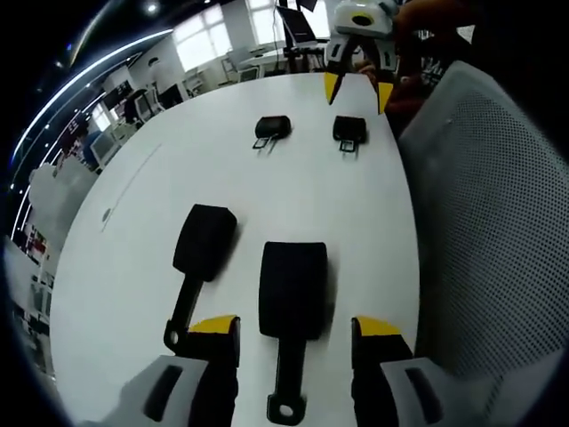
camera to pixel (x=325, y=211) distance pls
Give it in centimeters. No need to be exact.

~19 centimeters

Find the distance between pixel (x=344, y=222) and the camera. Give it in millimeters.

~182 millimeters

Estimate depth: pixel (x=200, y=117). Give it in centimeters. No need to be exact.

~43 centimeters

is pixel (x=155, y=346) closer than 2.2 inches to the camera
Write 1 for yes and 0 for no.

0

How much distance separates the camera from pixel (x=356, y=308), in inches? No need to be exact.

~6 inches

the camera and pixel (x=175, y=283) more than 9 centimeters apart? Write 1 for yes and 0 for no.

1

